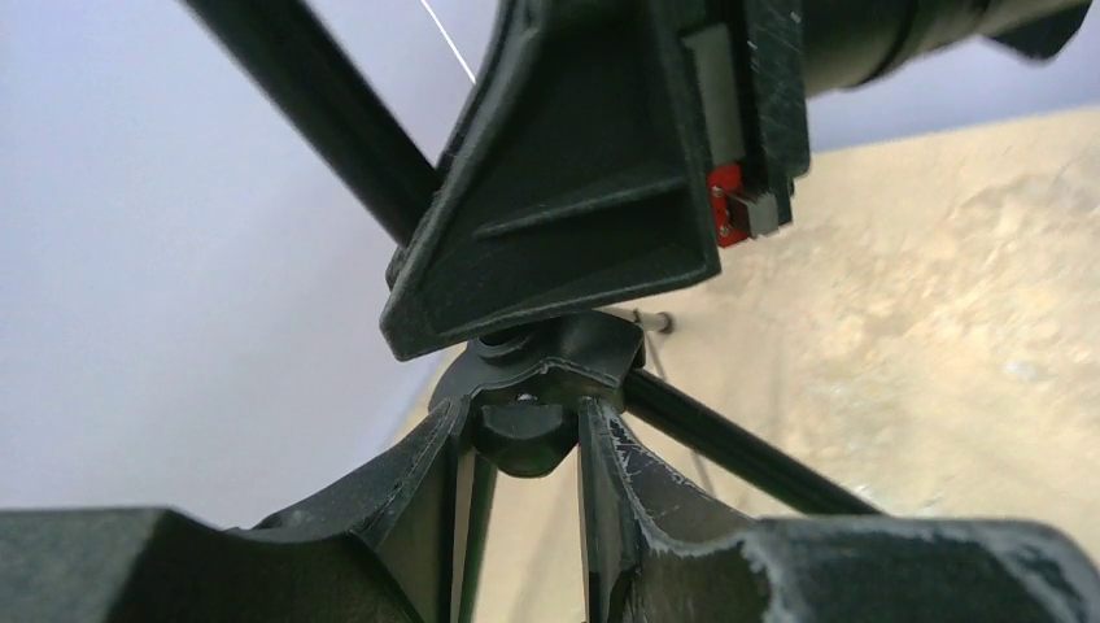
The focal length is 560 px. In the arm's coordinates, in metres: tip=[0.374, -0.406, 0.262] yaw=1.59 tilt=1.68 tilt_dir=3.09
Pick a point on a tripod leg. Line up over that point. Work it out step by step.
Tripod leg: at (658, 403)
Spot straight below the gripper: (529, 411)
Offset right in the picture ~ 0.032 m
Offset up in the picture ~ -0.002 m
Picture right, in the arm's axes = (cos(yaw), sin(yaw)) = (cos(1.59), sin(1.59)) = (-0.019, 1.000)
Picture up, in the arm's axes = (-sin(yaw), cos(yaw)) = (-1.000, -0.019)
Move = offset right * picture right + offset up * picture up = 0.032 * (-0.019, 1.000) + (-0.002) * (-1.000, -0.019) = (0.001, 0.032) m
Target = tip + move = (0.374, -0.406) + (0.001, 0.032) = (0.375, -0.374) m
Length of the move = sqrt(0.001**2 + 0.032**2) = 0.032 m
Lined up before moving (within 0.02 m)? 0.032 >= 0.02, so no
